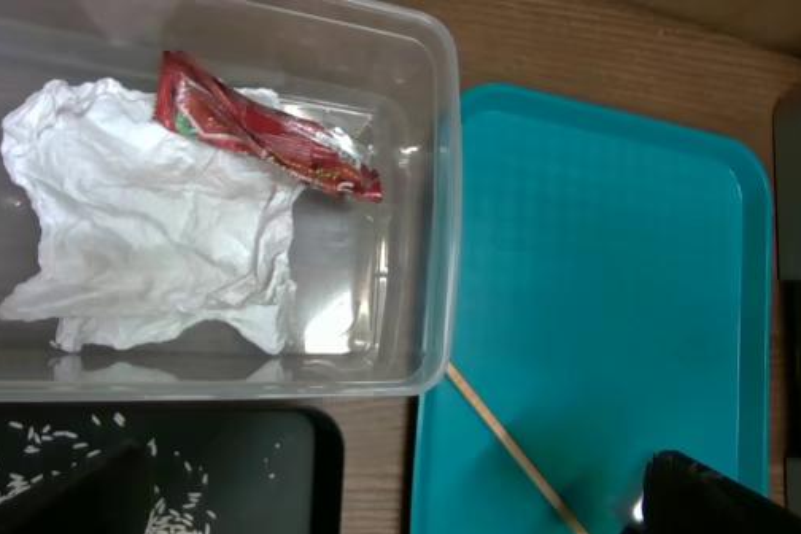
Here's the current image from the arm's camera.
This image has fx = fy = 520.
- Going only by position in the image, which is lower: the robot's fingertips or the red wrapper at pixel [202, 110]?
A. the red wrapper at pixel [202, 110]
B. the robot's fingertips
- B
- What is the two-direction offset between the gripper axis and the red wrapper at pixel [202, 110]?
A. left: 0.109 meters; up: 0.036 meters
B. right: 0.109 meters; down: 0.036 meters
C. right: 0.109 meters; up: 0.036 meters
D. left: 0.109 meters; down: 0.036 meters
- A
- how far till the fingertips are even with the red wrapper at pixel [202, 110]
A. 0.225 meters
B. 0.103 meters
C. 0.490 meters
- A
